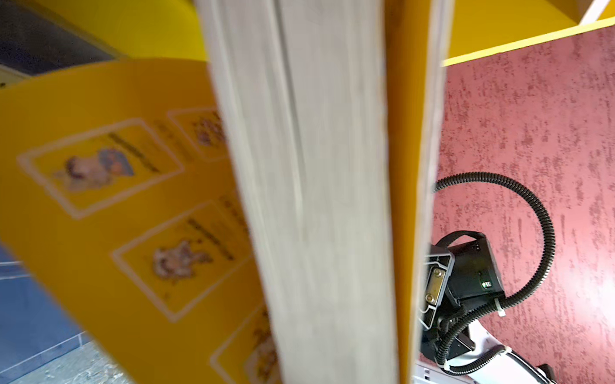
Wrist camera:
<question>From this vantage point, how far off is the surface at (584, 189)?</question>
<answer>22.7 inches</answer>
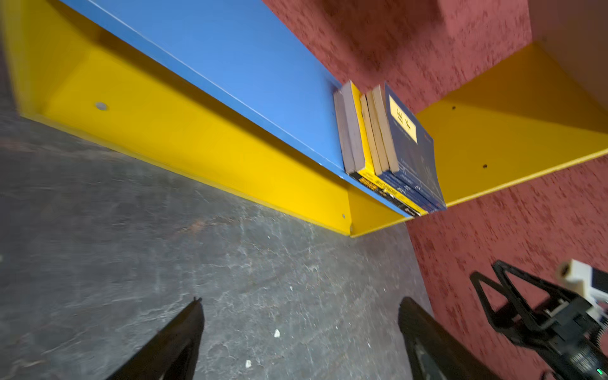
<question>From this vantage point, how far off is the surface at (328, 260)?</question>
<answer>16.1 inches</answer>
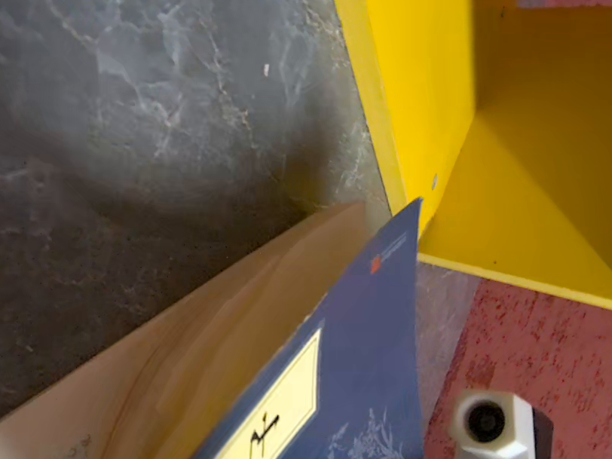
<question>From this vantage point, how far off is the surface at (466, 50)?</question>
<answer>14.2 inches</answer>
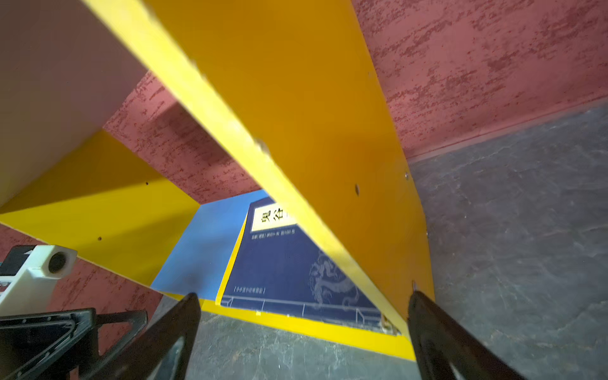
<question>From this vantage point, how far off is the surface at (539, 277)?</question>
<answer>9.8 inches</answer>
